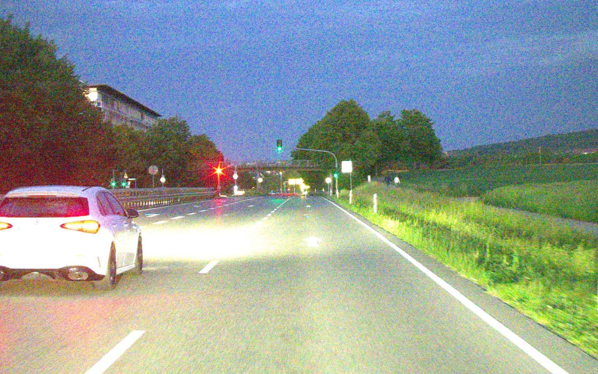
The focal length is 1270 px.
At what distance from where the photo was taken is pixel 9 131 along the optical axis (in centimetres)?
7651

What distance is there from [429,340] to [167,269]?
897 centimetres

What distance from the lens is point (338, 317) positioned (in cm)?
1376

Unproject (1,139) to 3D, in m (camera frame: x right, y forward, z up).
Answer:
(-17.96, 76.59, 2.85)

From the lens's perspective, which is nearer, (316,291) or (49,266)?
(49,266)

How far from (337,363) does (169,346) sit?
181cm

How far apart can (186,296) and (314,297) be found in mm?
1620

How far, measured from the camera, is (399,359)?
1063cm

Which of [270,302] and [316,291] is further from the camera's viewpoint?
[316,291]

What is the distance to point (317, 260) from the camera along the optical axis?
23262 millimetres

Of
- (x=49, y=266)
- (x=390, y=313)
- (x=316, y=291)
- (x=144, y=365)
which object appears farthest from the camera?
(x=316, y=291)

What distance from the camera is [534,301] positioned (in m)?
15.7

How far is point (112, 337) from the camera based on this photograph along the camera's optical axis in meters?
11.9

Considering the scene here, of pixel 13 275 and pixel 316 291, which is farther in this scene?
pixel 316 291

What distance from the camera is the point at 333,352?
11.0m

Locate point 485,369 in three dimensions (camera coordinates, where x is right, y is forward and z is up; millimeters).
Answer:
(1494, 10120, -1448)

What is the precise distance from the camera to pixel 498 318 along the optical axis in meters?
13.7

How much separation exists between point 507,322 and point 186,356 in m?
4.07

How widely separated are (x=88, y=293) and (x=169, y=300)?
1454 millimetres

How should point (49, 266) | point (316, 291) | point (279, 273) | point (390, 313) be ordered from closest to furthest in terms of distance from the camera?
1. point (390, 313)
2. point (49, 266)
3. point (316, 291)
4. point (279, 273)

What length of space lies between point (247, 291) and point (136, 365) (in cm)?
652

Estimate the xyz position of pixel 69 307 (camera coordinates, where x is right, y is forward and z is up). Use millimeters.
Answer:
(-2668, 14752, -1388)

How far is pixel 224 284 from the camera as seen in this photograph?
58.9 ft
